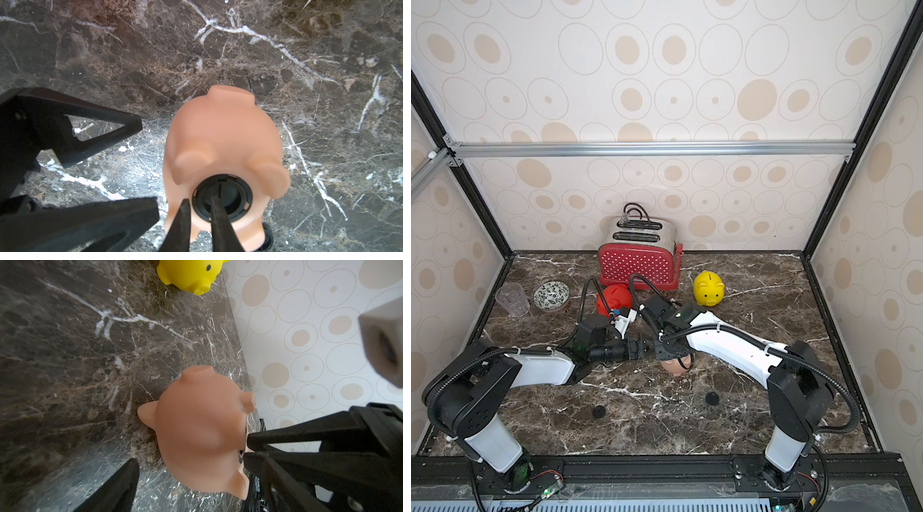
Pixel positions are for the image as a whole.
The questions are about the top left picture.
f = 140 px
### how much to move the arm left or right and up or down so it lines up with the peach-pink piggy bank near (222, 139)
13 mm to the right and 40 mm up.

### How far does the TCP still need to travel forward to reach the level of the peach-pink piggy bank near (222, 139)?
Roughly 14 mm.

